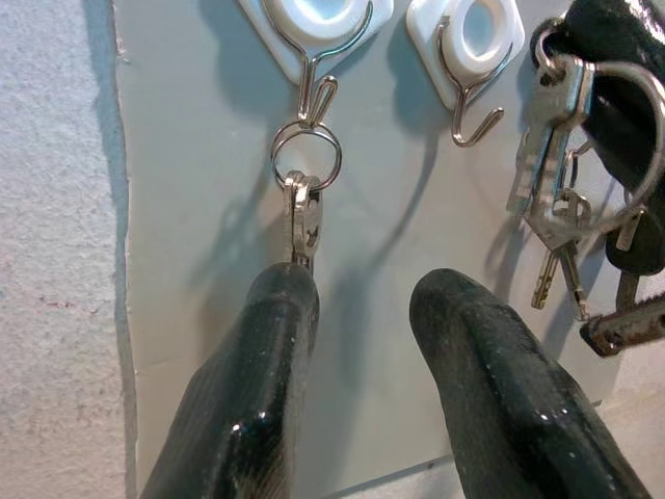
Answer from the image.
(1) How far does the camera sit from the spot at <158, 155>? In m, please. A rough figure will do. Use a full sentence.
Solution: From the lens, the spot at <158, 155> is about 0.12 m away.
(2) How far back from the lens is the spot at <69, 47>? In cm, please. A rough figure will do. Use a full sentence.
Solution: The spot at <69, 47> is at a depth of 11 cm.
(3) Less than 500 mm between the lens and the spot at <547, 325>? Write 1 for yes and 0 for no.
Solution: 1
